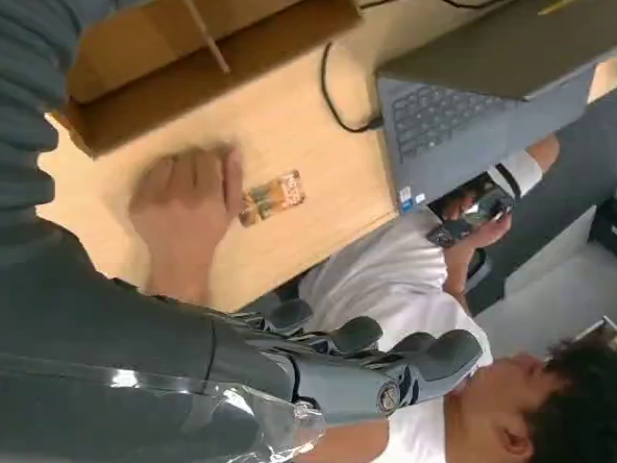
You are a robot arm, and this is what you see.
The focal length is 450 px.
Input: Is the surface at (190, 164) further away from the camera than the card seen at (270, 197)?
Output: nope
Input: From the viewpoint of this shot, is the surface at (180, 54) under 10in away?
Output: nope
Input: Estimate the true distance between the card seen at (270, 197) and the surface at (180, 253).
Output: 13.8cm
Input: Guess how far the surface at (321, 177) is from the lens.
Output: 56.3cm
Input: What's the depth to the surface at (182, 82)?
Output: 30.6cm
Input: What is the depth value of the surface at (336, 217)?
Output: 62.6cm
